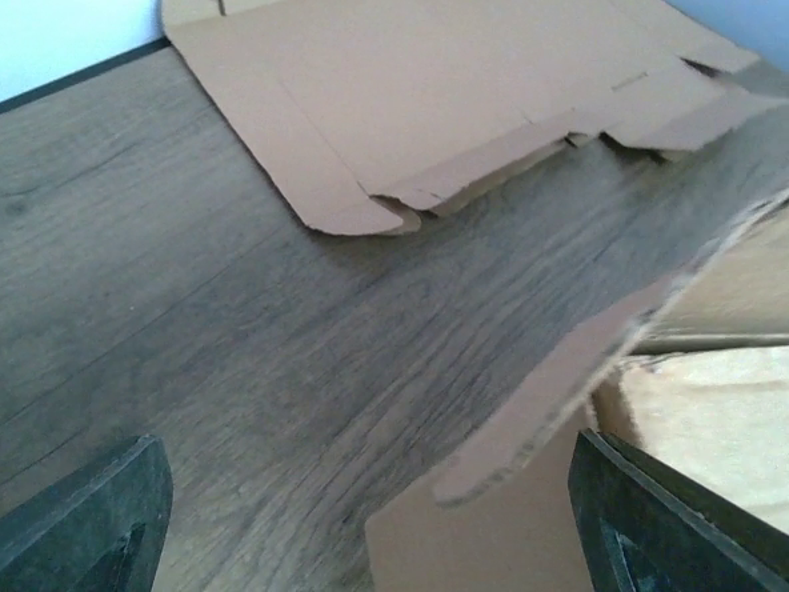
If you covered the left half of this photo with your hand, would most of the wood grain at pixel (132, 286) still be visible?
no

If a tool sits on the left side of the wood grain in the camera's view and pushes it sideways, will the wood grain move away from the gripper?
no

